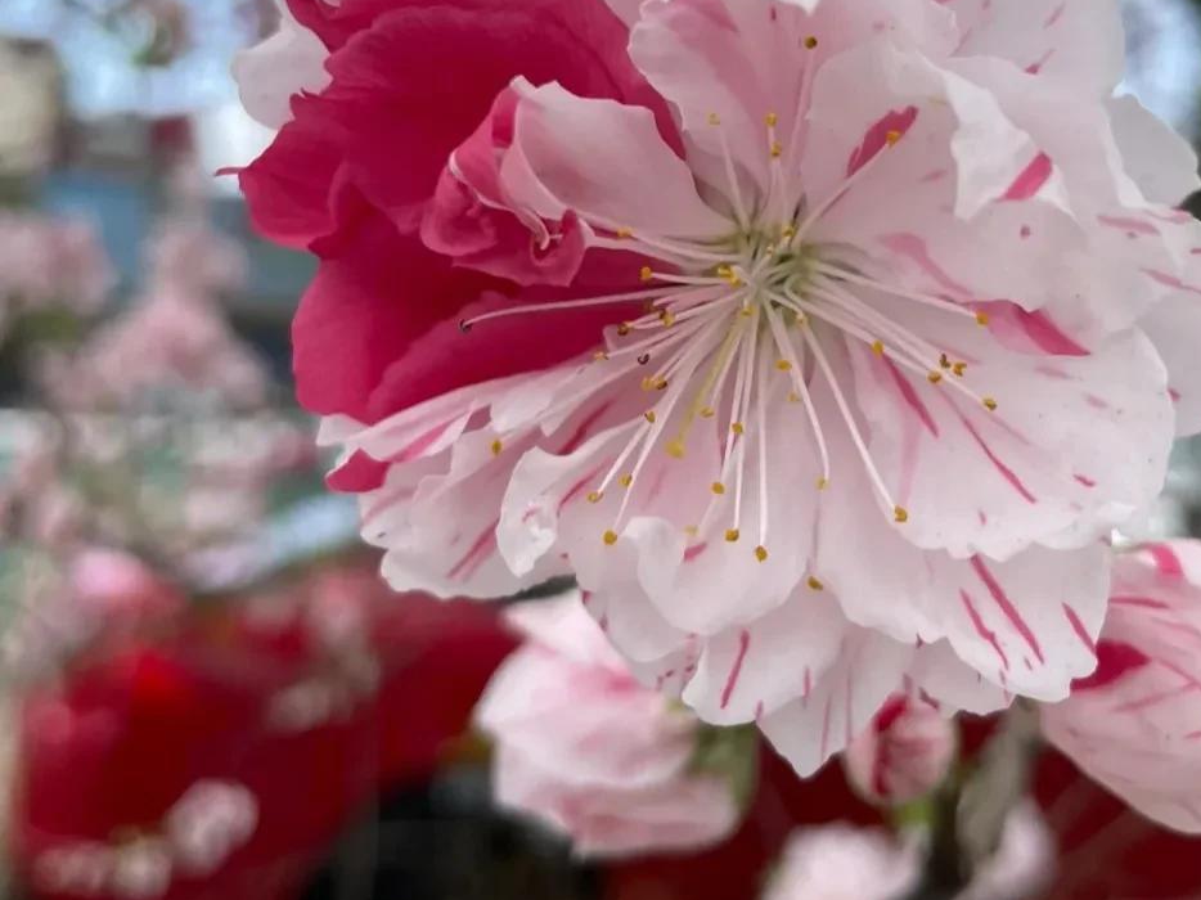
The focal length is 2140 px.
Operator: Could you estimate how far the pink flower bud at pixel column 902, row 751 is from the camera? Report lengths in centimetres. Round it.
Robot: Close to 11 centimetres.
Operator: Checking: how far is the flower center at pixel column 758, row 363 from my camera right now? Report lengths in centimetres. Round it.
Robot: It's roughly 10 centimetres from the lens.
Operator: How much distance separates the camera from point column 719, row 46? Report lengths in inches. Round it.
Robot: The camera is 4 inches from point column 719, row 46.
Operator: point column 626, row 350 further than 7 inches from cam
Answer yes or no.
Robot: No.
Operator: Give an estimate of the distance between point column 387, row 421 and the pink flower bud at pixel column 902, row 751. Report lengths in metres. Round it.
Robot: I'd say 0.04 metres.
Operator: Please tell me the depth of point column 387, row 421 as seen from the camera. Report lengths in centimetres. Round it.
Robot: It's about 9 centimetres away.
